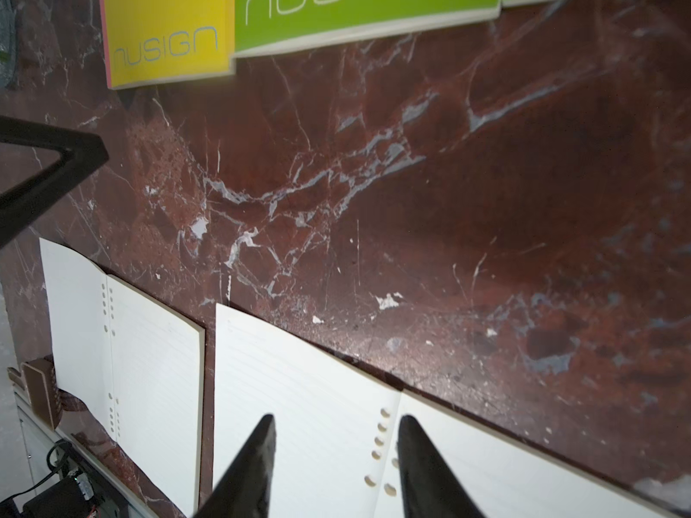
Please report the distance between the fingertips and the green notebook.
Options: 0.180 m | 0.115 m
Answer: 0.180 m
